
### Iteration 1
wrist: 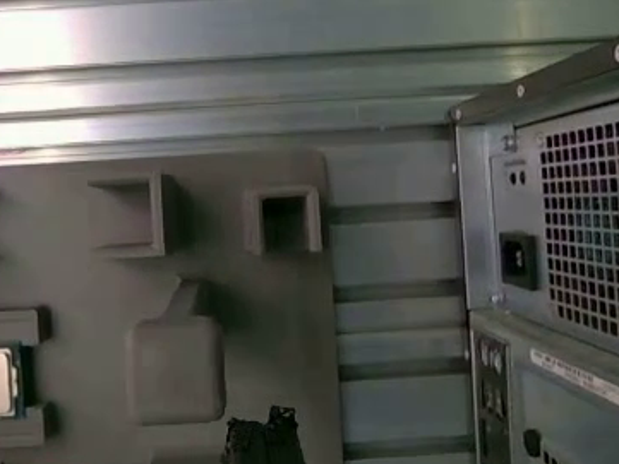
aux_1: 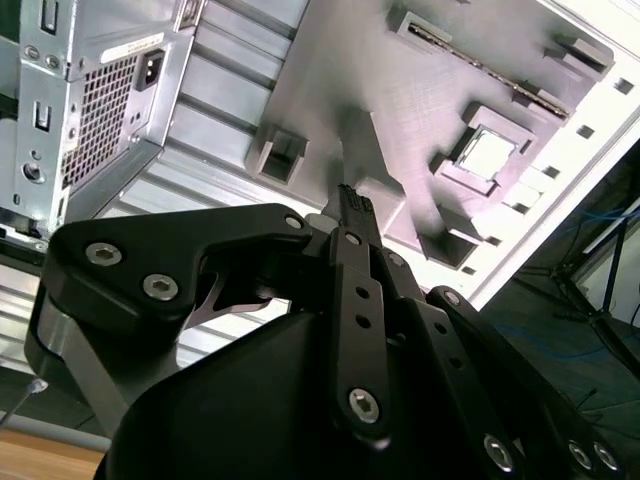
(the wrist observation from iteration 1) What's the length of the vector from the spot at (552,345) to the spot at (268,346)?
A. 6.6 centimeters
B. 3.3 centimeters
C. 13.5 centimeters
C. 13.5 centimeters


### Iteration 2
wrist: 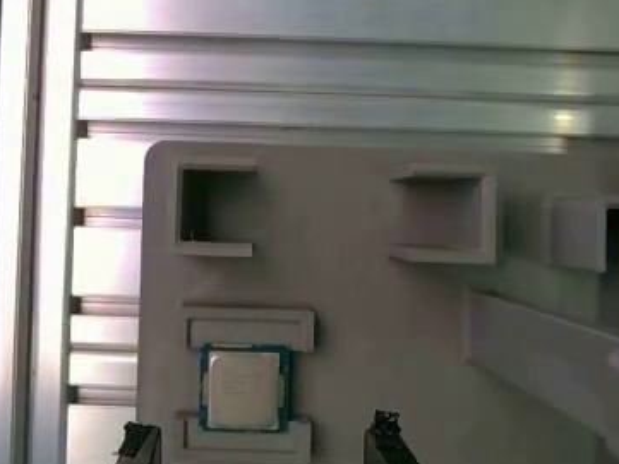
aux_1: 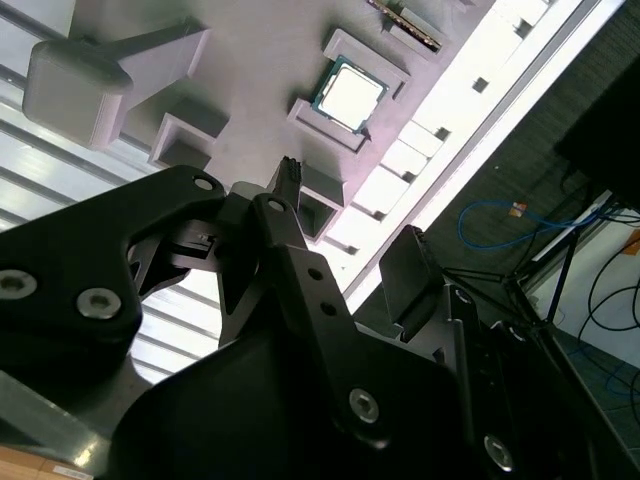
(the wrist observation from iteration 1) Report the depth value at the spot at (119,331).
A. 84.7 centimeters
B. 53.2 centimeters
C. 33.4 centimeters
C. 33.4 centimeters

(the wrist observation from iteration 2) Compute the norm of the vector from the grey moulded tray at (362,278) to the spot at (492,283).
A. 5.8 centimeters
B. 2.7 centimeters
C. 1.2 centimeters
A. 5.8 centimeters

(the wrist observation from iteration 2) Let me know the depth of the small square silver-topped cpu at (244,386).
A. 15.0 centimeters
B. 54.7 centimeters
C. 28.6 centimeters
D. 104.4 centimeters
C. 28.6 centimeters

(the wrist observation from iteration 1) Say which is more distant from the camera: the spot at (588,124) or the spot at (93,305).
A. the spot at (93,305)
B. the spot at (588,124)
A. the spot at (93,305)

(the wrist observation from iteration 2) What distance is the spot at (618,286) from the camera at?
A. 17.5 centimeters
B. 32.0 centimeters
B. 32.0 centimeters

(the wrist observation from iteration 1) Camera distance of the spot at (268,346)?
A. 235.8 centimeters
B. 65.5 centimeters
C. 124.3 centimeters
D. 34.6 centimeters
D. 34.6 centimeters

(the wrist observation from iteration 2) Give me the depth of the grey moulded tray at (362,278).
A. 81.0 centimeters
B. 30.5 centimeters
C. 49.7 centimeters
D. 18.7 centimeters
B. 30.5 centimeters

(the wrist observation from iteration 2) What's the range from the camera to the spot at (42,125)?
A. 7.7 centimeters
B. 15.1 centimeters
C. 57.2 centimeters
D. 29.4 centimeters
D. 29.4 centimeters

